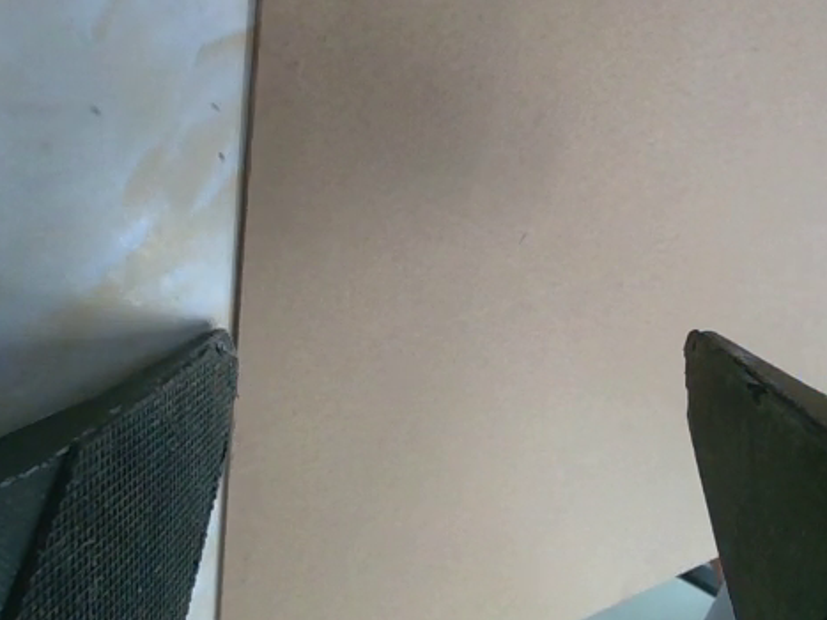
1. Determine how far the end effector tips are from the brown backing board at (643, 46). Report lengths in centimeters.
Around 7.9 cm, I'd say.
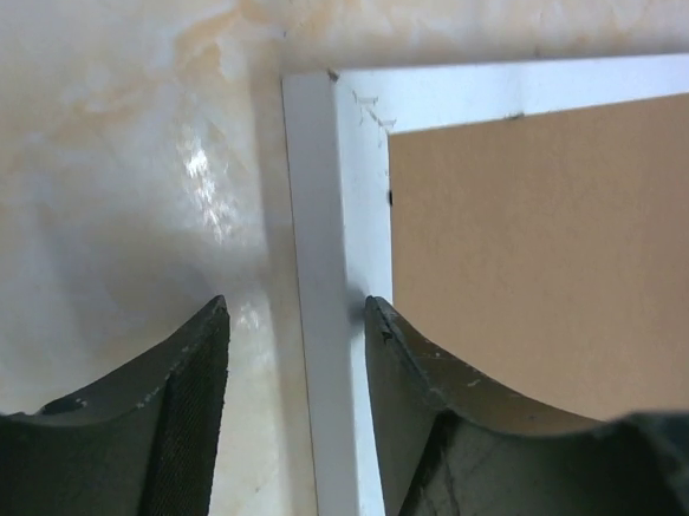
2. Determine how far the end effector tips are from the brown backing board at (569, 211). Report lengths in centimeters.
Around 13.1 cm, I'd say.
